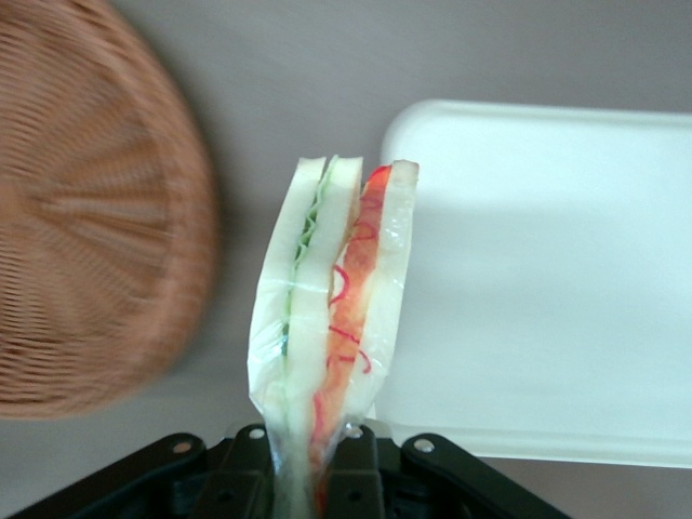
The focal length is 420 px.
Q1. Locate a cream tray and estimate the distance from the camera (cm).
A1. 540,280, 30.3 centimetres

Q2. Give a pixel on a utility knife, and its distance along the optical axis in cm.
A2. I can't see the utility knife here.

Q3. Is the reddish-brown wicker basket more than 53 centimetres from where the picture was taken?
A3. no

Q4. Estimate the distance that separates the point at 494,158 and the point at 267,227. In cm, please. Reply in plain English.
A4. About 16.2 centimetres apart.

